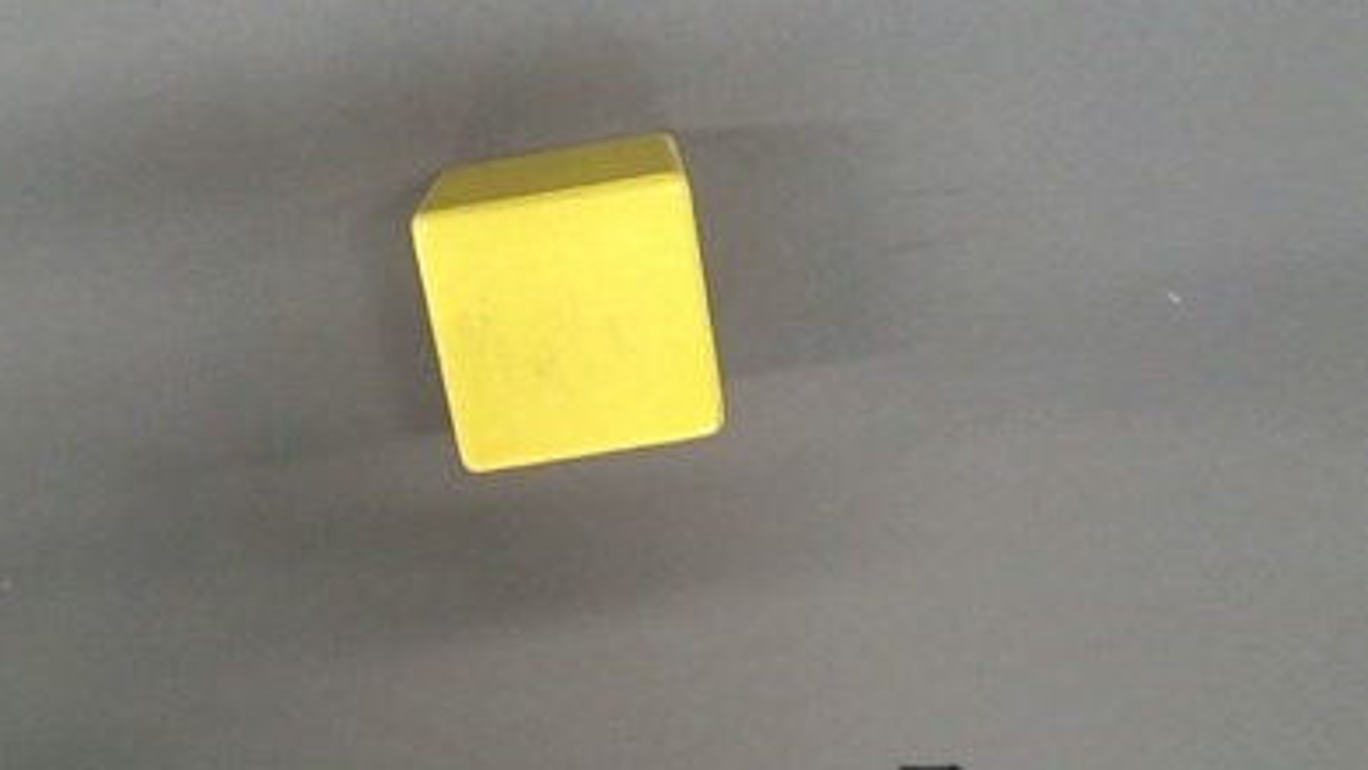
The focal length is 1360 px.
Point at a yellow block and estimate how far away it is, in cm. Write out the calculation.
Position in the image: (561, 264)
Edges: (542, 156), (591, 453)
Apparent size = √((591 - 542)² + (453 - 156)²) = 301 px
Real size ≈ 5.8 cm
Depth = focal length × real size / apparent size = 1360 × 5.8 / 301 = 26.2 cm
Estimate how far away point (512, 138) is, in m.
0.28
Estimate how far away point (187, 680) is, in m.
0.32
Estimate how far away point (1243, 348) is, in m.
0.29
